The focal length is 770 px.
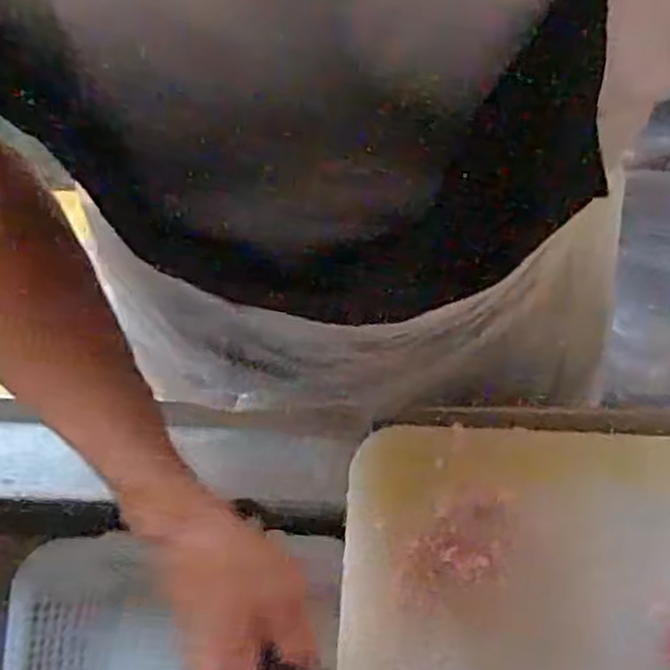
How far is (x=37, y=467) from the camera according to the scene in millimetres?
583

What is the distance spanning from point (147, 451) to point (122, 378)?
4.1 cm

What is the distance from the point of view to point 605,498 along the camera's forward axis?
0.488 metres

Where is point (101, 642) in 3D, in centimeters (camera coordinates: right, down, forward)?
(-24.8, 33.8, 84.0)

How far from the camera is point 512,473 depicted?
501 mm

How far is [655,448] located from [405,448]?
0.170m

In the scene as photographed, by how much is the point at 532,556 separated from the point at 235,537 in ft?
0.662

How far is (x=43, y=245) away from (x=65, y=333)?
4.6 cm

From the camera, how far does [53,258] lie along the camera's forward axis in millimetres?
437

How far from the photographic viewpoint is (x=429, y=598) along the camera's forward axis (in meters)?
0.485

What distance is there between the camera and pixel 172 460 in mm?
422

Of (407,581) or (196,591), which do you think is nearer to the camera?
(196,591)

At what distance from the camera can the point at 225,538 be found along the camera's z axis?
412 millimetres

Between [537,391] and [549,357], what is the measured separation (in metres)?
0.028

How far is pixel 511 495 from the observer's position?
498mm

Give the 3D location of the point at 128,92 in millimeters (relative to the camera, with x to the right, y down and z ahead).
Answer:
(-60, -71, 258)

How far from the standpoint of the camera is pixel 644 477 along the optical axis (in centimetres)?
48.7

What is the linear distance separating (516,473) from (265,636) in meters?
0.199

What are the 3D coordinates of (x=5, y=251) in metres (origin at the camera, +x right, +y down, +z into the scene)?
(-0.162, -0.037, 0.427)

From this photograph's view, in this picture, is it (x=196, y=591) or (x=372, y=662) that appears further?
(x=372, y=662)
